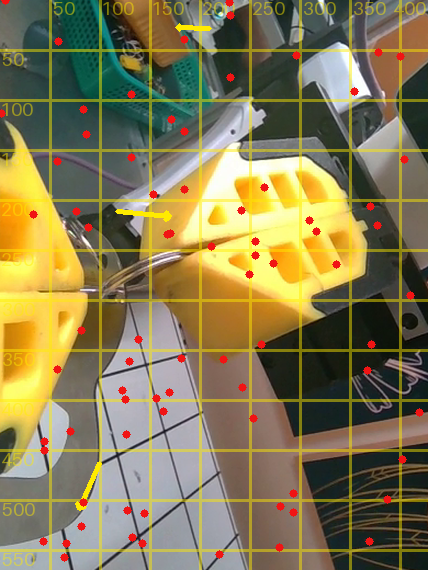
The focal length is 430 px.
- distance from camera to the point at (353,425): 685 mm
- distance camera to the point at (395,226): 145 mm
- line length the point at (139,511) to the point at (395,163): 541 mm
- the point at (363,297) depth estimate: 118 mm
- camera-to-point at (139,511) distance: 549 mm
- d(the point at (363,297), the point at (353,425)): 635 mm
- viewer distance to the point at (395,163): 151 mm
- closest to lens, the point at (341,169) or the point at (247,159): the point at (247,159)
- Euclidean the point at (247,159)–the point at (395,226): 63 mm
